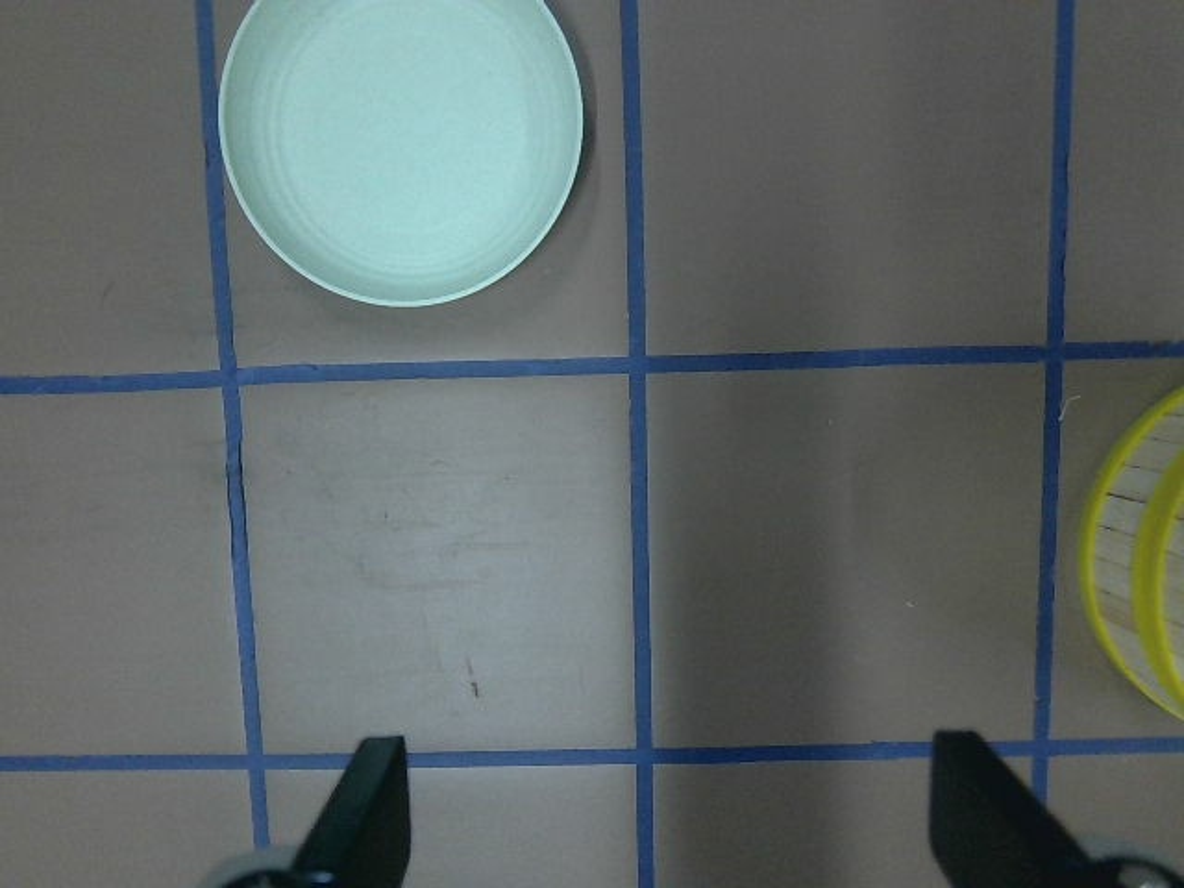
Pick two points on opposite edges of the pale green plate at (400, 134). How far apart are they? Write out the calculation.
True size ≈ 19.4 cm
Edge pixels: (224, 152), (579, 152)
Size in the image = 579 − 224 = 355 px
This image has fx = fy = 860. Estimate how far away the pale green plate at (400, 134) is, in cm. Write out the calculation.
Depth = focal length × true size ÷ size in the image = 860 × 19.4 ÷ 355 = 47.0 cm
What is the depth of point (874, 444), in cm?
50.4
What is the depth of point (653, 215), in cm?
49.2
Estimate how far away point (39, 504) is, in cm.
51.8
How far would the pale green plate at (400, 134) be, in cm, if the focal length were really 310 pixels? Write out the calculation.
Depth = focal length × true size ÷ size in the image = 310 × 19.4 ÷ 355 = 16.9 cm
